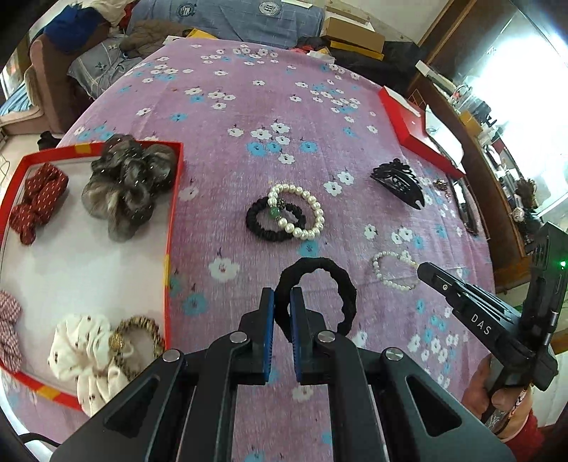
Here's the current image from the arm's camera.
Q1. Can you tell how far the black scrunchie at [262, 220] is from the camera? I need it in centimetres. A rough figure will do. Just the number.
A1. 22

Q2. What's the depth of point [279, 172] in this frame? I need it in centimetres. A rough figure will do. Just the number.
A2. 26

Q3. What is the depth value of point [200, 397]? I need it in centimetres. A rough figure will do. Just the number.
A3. 5

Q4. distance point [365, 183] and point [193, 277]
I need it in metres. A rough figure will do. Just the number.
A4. 0.26

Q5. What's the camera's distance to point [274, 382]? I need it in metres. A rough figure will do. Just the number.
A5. 0.16

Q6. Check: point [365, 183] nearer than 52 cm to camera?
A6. yes

